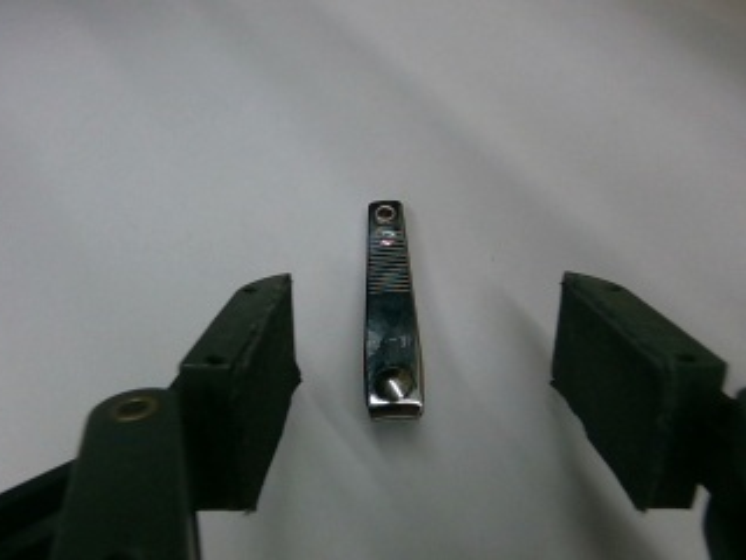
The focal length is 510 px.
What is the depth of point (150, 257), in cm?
13.2
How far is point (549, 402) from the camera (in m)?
0.11
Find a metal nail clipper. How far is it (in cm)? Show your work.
Location: (392, 316)
Endpoints: (367, 310), (413, 310)
Span in pixels = 413 - 367 = 46 px
Real span: about 1.0 cm
Distance from the camera = focal length * real span / span in pixels = 510 * 1.0 / 46 = 11.1 cm
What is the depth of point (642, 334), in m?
0.07
